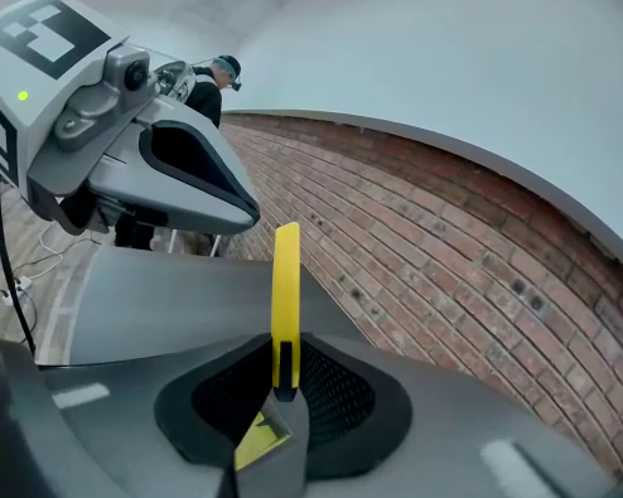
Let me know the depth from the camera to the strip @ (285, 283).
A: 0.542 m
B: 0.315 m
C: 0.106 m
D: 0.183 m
C
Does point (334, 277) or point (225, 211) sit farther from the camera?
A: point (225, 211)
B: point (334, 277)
B
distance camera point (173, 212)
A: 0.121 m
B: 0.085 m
B
